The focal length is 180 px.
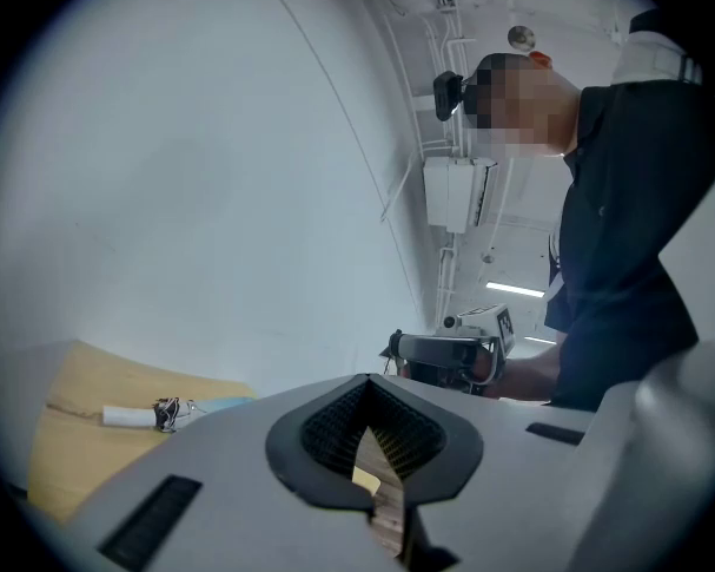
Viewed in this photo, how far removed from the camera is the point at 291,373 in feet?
2.92

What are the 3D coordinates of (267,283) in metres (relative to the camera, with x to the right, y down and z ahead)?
(-0.370, -0.009, 0.696)

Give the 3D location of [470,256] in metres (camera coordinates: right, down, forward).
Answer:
(2.672, -0.698, 3.733)

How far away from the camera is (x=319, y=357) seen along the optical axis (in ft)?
3.61

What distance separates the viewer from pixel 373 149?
44.60 inches

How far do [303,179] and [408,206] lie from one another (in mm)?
1615

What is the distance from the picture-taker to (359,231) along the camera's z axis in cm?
121.6

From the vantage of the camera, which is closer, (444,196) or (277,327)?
(277,327)

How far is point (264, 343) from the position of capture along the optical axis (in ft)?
2.38

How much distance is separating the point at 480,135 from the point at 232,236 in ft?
8.32

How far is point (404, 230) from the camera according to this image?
6.607ft

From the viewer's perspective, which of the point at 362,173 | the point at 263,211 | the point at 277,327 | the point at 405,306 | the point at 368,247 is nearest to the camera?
the point at 263,211

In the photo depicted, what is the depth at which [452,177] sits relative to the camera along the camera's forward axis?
160.3 centimetres

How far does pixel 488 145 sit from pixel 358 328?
2.52m

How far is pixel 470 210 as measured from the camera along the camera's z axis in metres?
1.93

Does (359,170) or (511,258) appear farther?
(511,258)

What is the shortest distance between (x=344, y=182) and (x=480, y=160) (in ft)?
5.25

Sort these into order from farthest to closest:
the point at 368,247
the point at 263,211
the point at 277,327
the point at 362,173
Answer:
the point at 368,247, the point at 362,173, the point at 277,327, the point at 263,211

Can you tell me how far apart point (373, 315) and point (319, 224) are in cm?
110.5

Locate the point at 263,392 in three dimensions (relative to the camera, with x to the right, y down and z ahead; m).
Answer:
(-0.458, 0.512, 0.736)

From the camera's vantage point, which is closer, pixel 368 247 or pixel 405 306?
pixel 368 247

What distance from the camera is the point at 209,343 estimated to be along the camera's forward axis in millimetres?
512

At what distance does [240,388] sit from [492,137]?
2.97 metres
